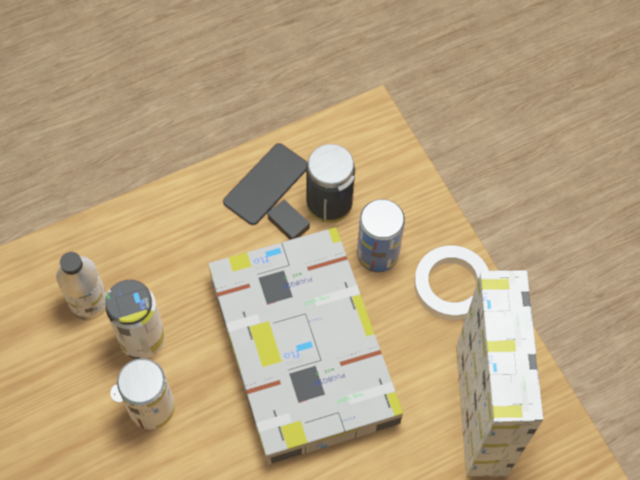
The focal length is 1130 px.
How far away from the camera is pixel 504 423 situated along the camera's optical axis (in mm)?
1353

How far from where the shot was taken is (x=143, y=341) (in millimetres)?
1593

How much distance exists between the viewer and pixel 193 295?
1704 mm

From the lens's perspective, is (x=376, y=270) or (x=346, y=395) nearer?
(x=346, y=395)

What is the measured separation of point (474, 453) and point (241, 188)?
1.839 ft

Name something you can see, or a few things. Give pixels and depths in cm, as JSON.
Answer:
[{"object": "block", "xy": [288, 220], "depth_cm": 173.6}]

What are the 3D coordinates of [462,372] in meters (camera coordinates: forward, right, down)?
(1.606, 0.202, 0.188)

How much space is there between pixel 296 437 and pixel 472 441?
240mm

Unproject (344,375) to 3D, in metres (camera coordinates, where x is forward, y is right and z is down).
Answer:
(1.595, 0.035, 0.191)

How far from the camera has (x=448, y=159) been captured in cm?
265.3

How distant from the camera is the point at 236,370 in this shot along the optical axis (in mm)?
1653

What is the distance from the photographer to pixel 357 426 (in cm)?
156.3

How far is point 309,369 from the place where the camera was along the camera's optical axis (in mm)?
1599

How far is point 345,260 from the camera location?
1.673 m

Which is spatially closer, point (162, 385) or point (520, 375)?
point (520, 375)

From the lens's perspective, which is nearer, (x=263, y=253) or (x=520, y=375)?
(x=520, y=375)

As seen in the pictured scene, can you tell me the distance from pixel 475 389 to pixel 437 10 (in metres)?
1.561

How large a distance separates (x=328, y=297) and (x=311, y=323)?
0.156 feet
